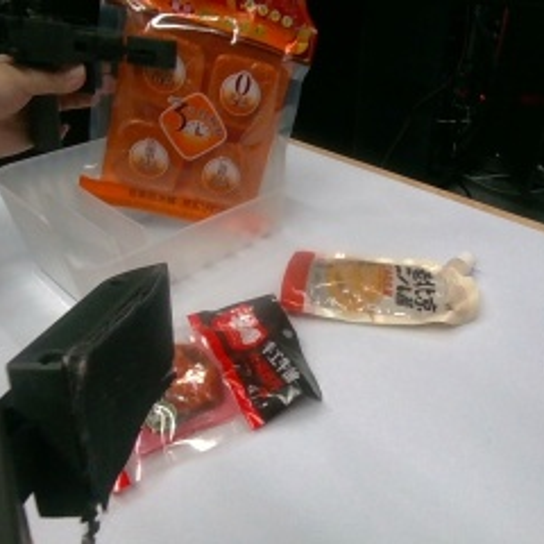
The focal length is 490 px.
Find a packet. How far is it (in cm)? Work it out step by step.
Position in the image: (384, 291)
Edge pixels: (282, 286), (477, 289)
Span in pixels = sqrt((477 - 282)^2 + (289 - 286)^2) = 195 px
Real span ≈ 16.2 cm
Depth = focal length * real span / span in pixels = 490 * 16.2 / 195 = 40.7 cm
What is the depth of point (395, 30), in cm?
157.2
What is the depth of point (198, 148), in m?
0.459
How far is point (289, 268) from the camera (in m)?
0.426
